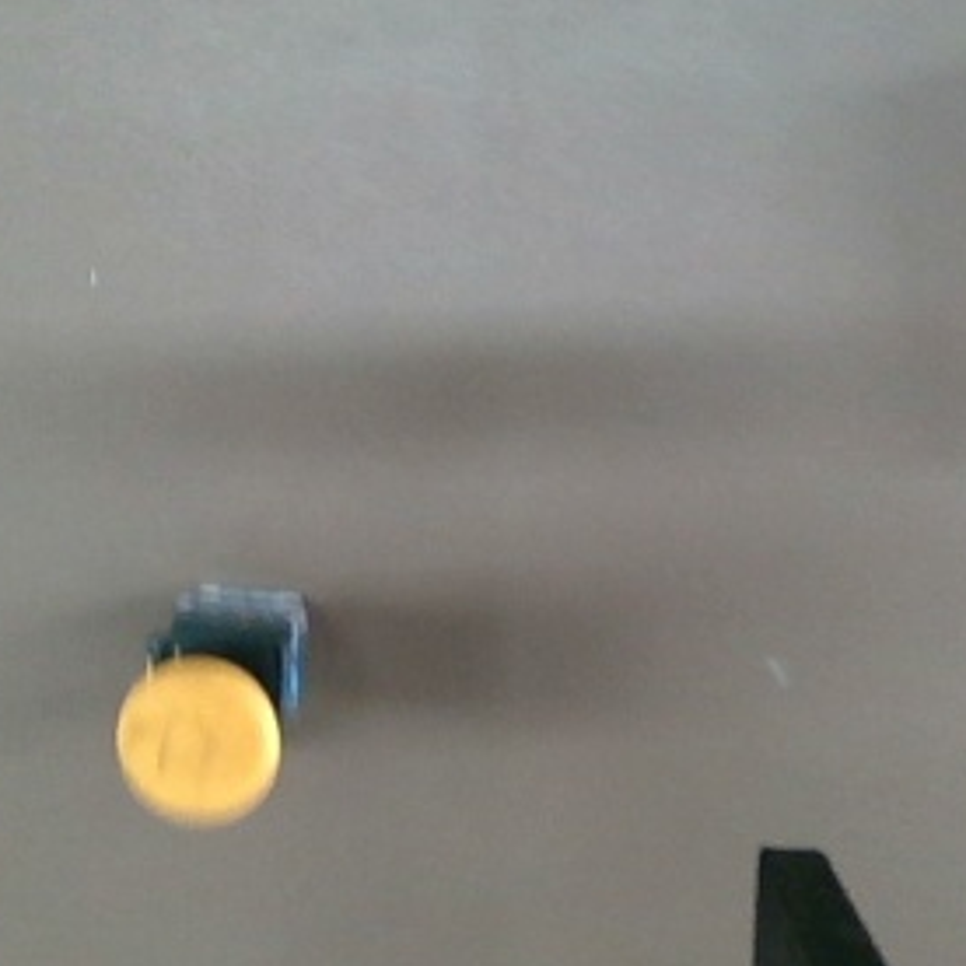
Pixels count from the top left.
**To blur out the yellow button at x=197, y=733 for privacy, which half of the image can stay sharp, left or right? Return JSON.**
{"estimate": "right"}

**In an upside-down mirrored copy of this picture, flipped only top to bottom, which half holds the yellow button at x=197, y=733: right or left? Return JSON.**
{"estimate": "left"}

